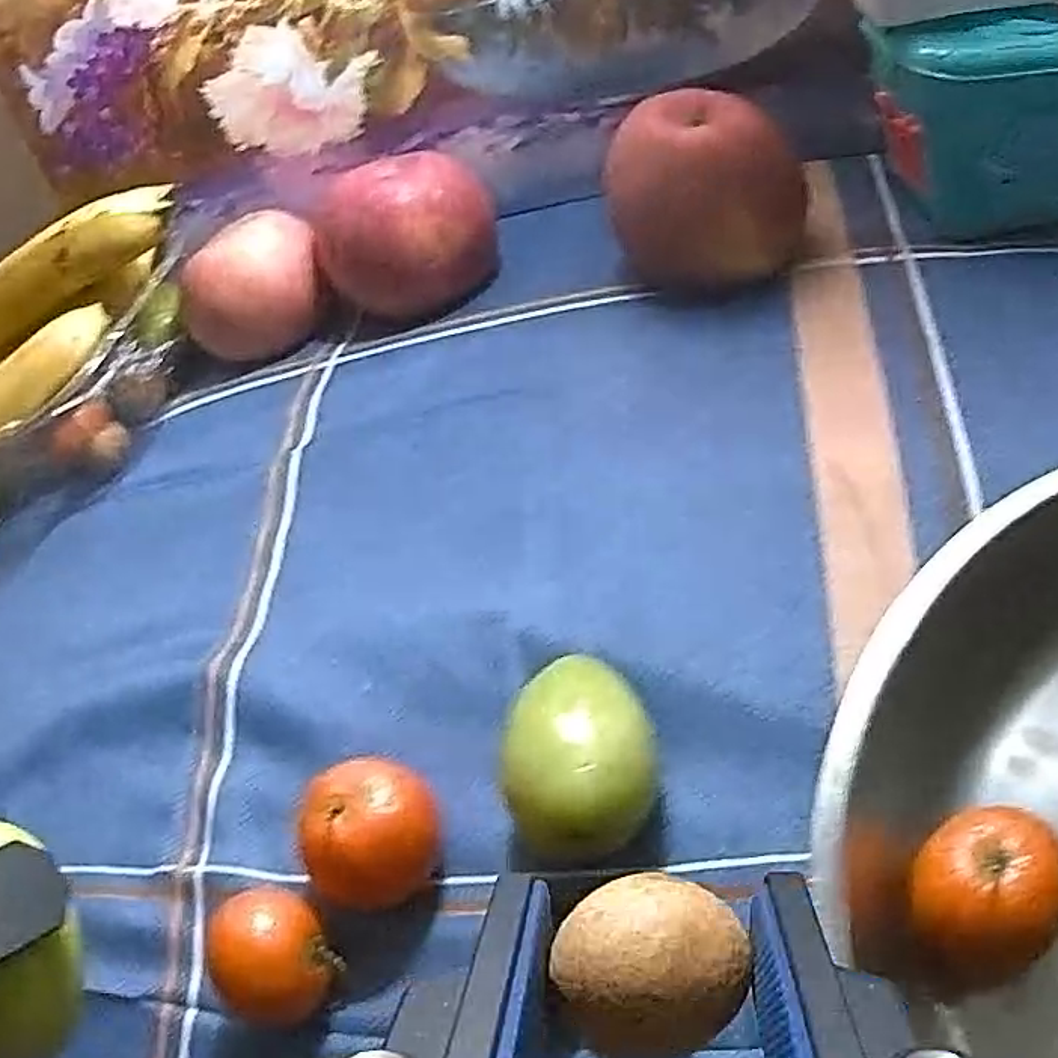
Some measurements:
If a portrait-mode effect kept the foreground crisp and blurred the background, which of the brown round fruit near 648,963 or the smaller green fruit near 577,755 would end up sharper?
The brown round fruit.

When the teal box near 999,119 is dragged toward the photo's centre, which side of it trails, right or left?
Right.

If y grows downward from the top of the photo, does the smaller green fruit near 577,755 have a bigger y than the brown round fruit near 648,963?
No.

